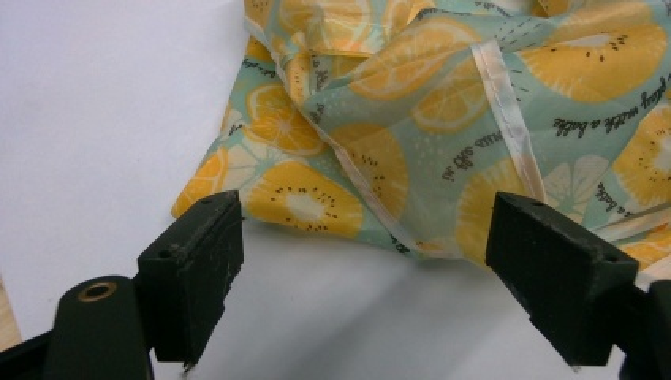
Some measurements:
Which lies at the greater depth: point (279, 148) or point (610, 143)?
point (279, 148)
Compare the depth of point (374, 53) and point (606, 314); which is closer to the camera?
point (606, 314)
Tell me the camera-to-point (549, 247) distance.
74 mm
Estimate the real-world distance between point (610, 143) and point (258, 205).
132 mm
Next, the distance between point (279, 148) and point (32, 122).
155 mm
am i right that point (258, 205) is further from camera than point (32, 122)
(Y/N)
N
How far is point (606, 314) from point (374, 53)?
125 mm
